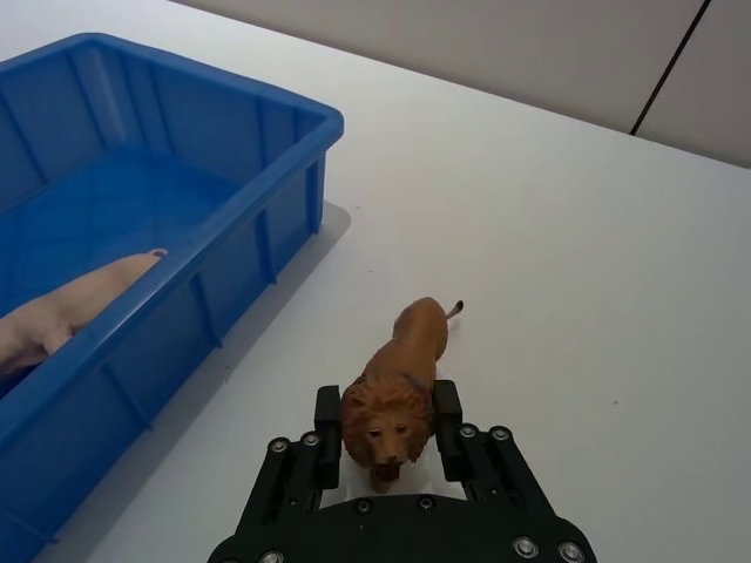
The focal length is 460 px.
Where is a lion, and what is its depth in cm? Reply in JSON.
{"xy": [392, 393], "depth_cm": 15.6}
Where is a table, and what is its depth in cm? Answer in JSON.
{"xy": [588, 258], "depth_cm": 29.5}
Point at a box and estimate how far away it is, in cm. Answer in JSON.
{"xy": [212, 73], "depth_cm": 25.7}
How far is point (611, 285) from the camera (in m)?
0.281
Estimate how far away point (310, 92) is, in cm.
40.1
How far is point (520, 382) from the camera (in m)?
0.228
